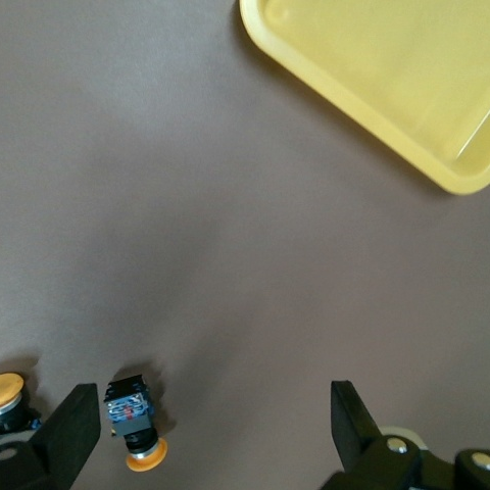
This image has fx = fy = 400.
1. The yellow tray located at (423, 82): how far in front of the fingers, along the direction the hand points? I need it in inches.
Close to 7.5 in.
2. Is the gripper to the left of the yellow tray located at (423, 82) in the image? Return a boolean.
True
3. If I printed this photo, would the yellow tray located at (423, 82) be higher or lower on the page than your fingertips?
The yellow tray located at (423, 82) is higher in the photo.
